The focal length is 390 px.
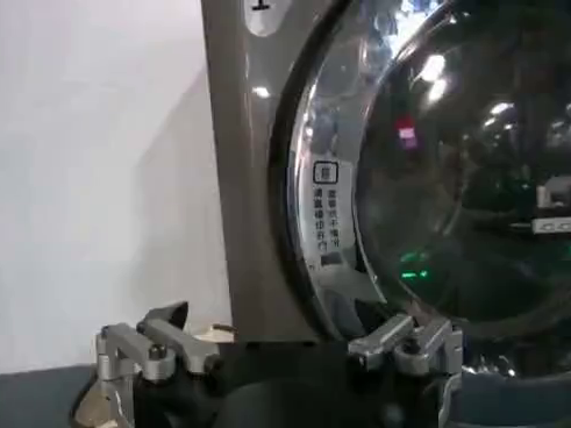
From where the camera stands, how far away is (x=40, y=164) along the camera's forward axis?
1185mm

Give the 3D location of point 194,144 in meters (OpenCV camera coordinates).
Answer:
(-0.300, -0.227, 1.248)

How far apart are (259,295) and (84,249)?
0.964 m

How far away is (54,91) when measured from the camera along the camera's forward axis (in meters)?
1.176

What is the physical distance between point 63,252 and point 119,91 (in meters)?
0.560

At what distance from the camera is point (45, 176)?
1.189 meters

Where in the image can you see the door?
(466,175)

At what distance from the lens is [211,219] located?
1268 millimetres

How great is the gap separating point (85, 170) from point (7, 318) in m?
0.563

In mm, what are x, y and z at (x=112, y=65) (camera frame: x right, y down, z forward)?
(-557, -476, 1196)

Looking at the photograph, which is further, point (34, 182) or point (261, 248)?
point (34, 182)

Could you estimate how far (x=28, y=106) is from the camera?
3.833 feet

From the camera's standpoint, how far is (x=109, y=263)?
1233 millimetres

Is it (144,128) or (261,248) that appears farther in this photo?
(144,128)

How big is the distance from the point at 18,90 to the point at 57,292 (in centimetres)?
66.6

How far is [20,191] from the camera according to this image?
118.2 centimetres

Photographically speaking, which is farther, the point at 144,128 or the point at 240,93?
the point at 144,128

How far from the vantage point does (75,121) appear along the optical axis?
3.906ft
